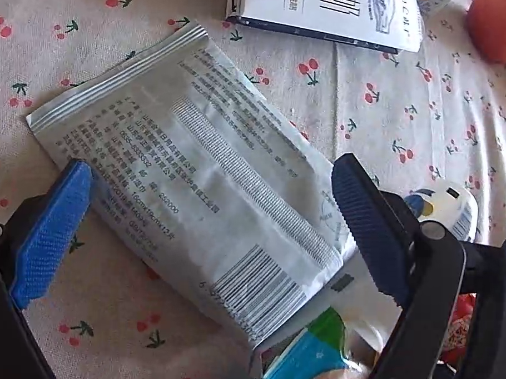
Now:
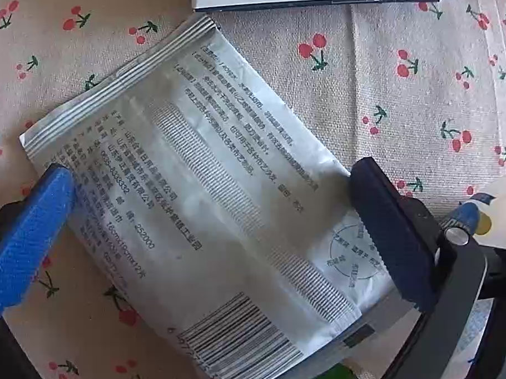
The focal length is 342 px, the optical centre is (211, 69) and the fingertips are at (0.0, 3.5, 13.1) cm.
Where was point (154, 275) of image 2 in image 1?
[181, 236]
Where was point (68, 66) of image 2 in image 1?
[111, 38]
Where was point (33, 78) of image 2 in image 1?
[72, 41]
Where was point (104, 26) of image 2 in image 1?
[146, 12]
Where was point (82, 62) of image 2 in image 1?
[125, 38]
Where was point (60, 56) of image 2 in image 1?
[103, 28]
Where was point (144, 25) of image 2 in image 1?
[181, 19]
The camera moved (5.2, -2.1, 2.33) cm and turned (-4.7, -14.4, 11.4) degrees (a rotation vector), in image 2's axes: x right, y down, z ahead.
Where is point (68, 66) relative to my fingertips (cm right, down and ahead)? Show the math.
Same point in image 1: (111, 38)
Lens distortion: small
With the camera's turn undone = (111, 38) rotated by (4.7, 14.4, -11.4) degrees = (192, 23)
Shift in x = 192 - 68 = 124 px
Pixels from centre = 192 - 211 = -19 px
Depth = (focal length × move right - pixels from centre × move ahead) / shift = (342 × 5.2 - (-19) × 2.33) / 124 = (1778.4 - (-44.27)) / 124 = 1822.67 / 124 = 14.7 cm
Right of the camera ≈ -6.5 cm
Down from the camera ≈ -0.1 cm
From the fingertips = (right, down, depth) - fingertips = (-6.5, -0.1, 14.7) - (0.0, 3.5, 13.1) = (-6.5, -3.6, 1.6) cm
Is that point where the fingertips would close? no
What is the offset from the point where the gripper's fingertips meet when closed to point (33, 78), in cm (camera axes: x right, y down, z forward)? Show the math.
Same point in image 1: (72, 41)
Lens distortion: too large to triangulate
Depth ≈ 14.0 cm
Right of the camera ≈ -8.1 cm
Down from the camera ≈ 0.4 cm
From the fingertips = (right, down, depth) - fingertips = (-8.1, 0.4, 14.0) - (0.0, 3.5, 13.1) = (-8.1, -3.1, 0.9) cm
Is that point where the fingertips would close? no
